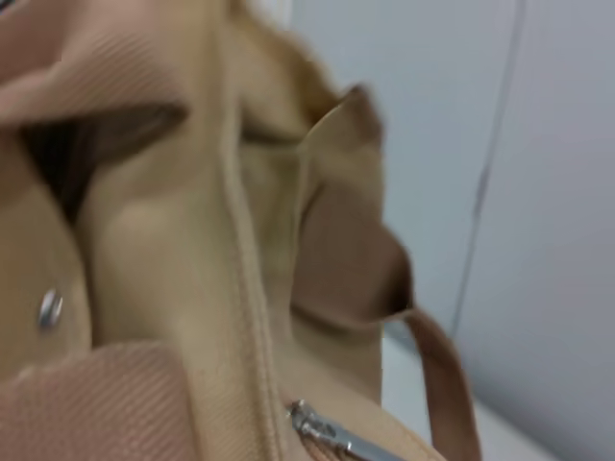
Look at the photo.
Query: Range to the spot at pixel (439,78) (metres)?
Result: The camera is 0.662 m from the spot at pixel (439,78).
Query: Give me the depth of the spot at pixel (442,41). Give it in metres.
Result: Its depth is about 0.653 m.
Query: distance camera the spot at pixel (452,33)
Give it in metres.
Result: Roughly 0.642 m from the viewpoint.
Query: From this vantage point, how far off is the spot at pixel (465,220) (metres)?
Result: Depth: 0.653 m.
Query: Compute the depth of the spot at pixel (425,79) in camera coordinates. Give it in metres.
Result: I'd say 0.678 m.
Query: Looking at this photo, what's the depth of the spot at pixel (417,192) (metres)?
Result: 0.702 m, roughly.
Query: What is the depth value of the spot at pixel (496,115) (metres)?
Result: Estimated at 0.614 m.
